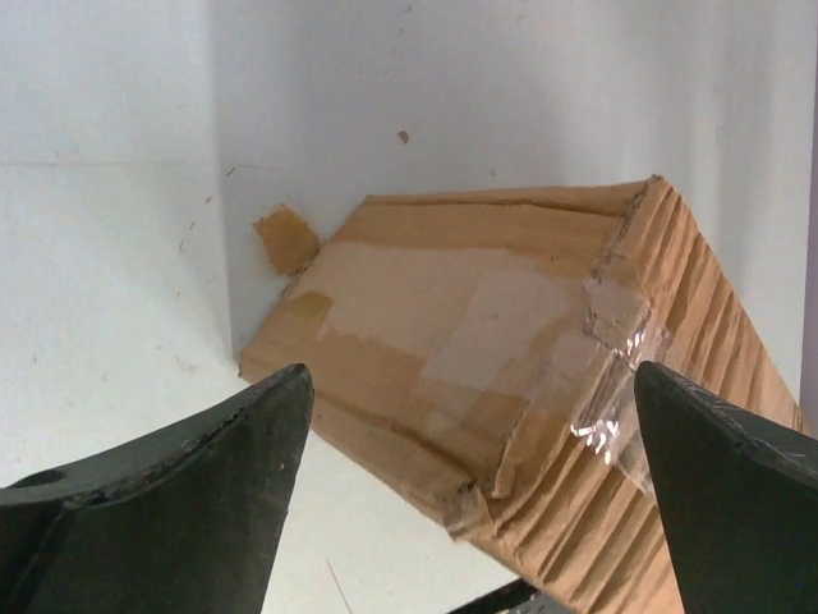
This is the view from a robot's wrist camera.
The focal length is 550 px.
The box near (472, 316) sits 1.6 in from the gripper's fingertips.
